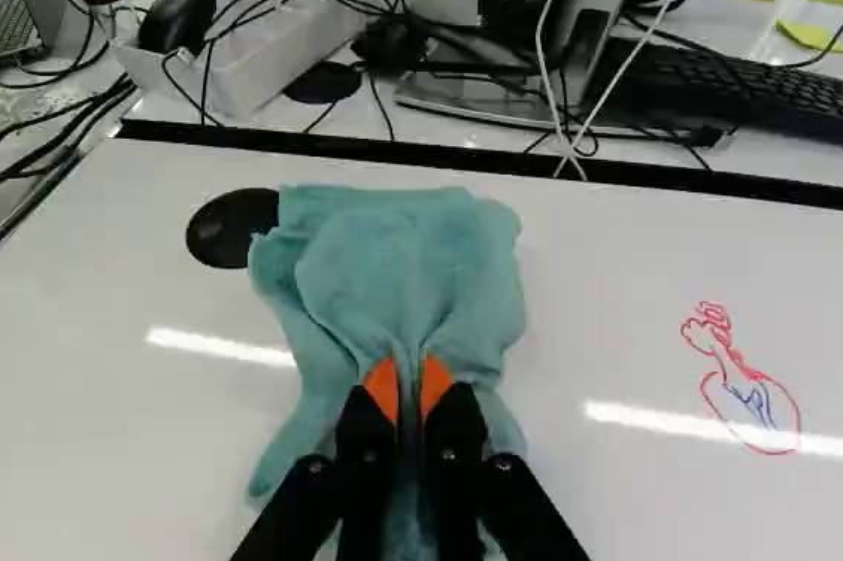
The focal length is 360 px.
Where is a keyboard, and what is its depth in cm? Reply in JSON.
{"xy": [685, 82], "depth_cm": 33.6}
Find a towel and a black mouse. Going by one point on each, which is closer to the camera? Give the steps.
Towel: pixel (370, 276), depth ≈ 23.7 cm
Black mouse: pixel (178, 20), depth ≈ 35.5 cm
Comparison: 23.7 < 35.5
Closer to the camera: towel
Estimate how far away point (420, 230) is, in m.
0.26
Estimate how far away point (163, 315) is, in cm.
24.3
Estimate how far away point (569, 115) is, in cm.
32.9
